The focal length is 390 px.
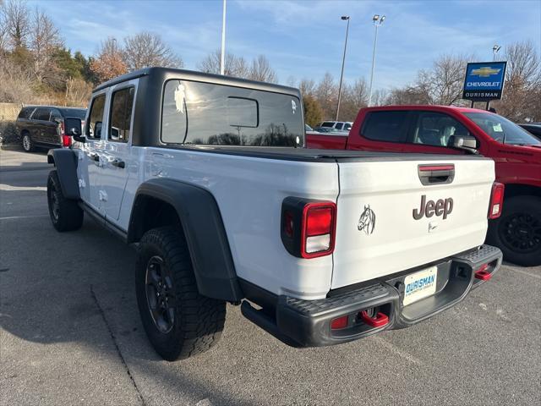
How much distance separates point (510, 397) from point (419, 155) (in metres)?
1.62

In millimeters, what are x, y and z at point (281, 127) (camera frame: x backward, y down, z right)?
(-3990, -783, 118)

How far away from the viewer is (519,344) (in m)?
3.06

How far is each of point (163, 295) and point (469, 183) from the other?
85.6 inches

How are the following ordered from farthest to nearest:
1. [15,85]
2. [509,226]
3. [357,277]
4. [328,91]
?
1. [328,91]
2. [15,85]
3. [509,226]
4. [357,277]

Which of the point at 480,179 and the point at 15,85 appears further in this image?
the point at 15,85

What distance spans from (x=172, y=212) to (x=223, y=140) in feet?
2.91

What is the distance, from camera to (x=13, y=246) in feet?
15.7

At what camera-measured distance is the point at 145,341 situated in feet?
9.44

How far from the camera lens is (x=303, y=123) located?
421 centimetres

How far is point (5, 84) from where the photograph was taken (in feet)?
73.6

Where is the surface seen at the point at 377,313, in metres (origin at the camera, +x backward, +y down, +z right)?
(-2.06, 0.59, 0.57)

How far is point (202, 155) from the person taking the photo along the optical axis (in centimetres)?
234

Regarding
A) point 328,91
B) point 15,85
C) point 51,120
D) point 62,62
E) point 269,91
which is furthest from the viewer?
point 328,91

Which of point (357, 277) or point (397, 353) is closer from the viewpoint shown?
point (357, 277)

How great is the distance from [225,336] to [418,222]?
170cm

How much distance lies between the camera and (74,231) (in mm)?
5527

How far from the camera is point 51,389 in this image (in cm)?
232

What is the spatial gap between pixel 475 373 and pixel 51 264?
419 centimetres

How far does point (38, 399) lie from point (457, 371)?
2.67 meters

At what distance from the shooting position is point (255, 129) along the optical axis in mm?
3727

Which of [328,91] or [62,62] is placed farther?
[328,91]

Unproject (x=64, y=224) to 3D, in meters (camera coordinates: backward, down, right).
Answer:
(-5.28, 0.30, -2.82)
